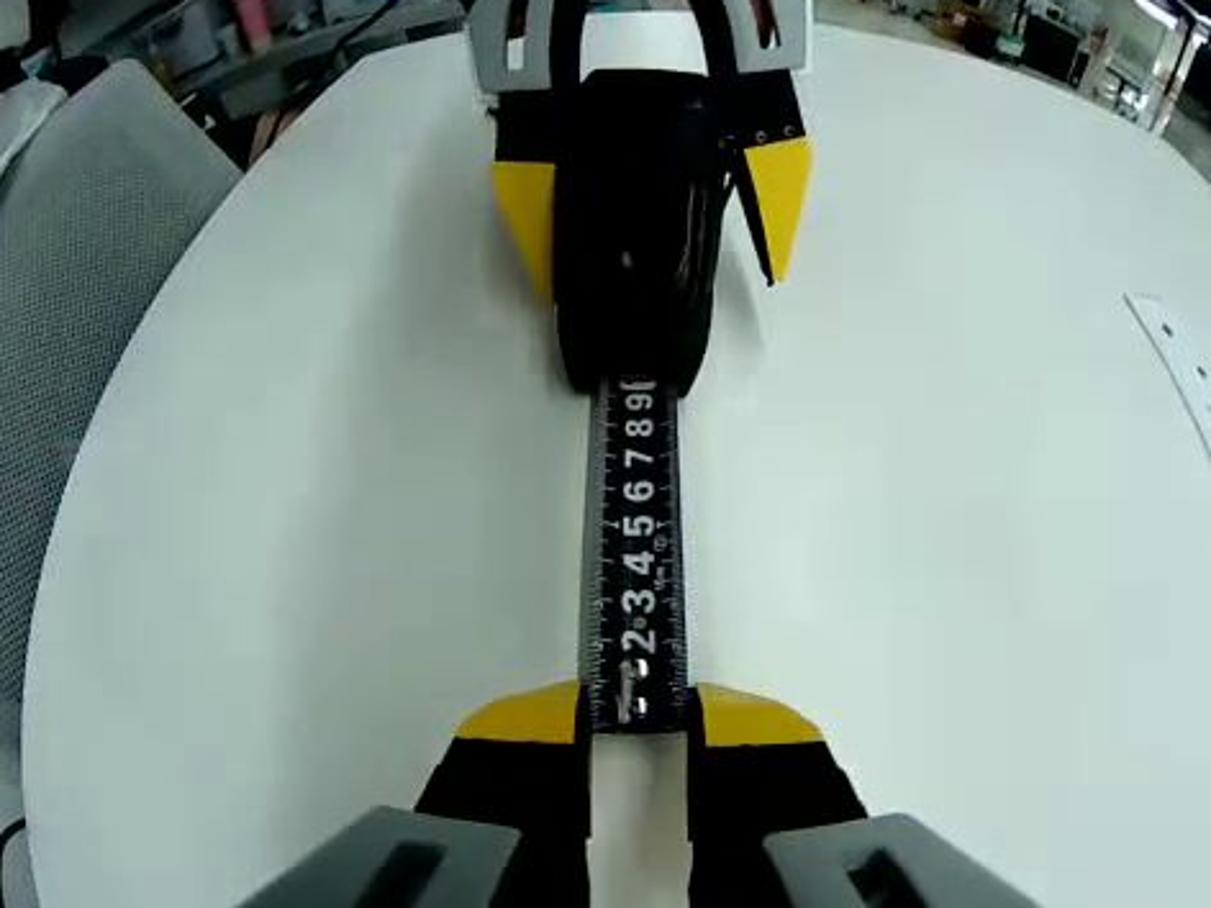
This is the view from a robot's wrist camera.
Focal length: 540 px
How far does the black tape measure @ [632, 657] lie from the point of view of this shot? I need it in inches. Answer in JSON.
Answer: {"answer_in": 4.6}
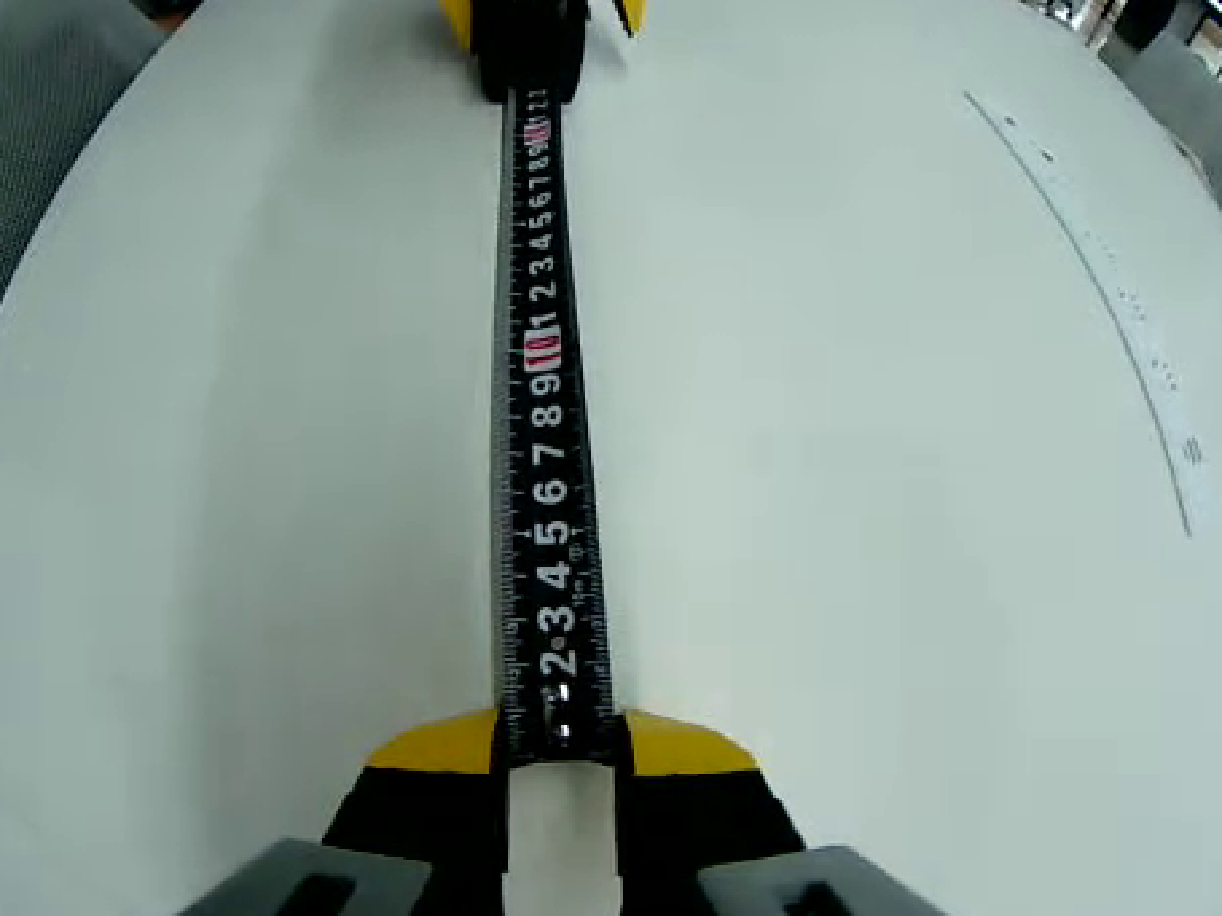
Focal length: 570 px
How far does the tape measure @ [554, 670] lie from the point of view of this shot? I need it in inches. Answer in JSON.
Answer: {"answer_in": 4.7}
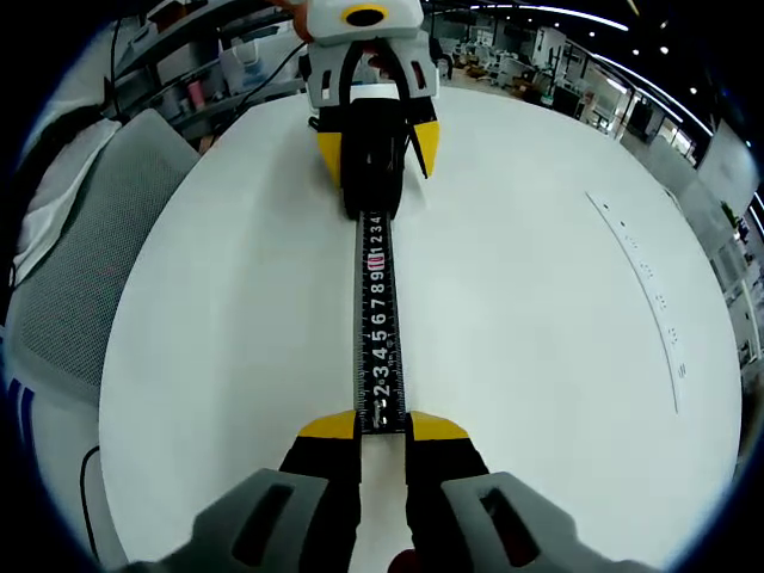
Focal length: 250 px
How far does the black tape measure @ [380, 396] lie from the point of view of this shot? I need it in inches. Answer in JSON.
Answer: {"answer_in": 4.7}
